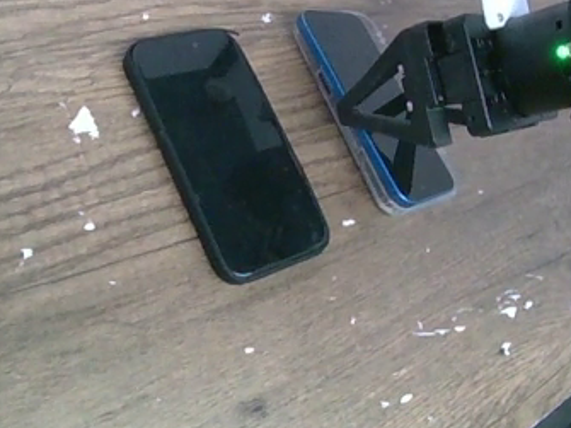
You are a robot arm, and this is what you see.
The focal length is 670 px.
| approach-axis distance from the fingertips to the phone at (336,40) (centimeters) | 37.5 |
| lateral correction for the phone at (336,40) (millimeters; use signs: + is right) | +45 |
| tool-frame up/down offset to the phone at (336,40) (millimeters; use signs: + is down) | +65 |
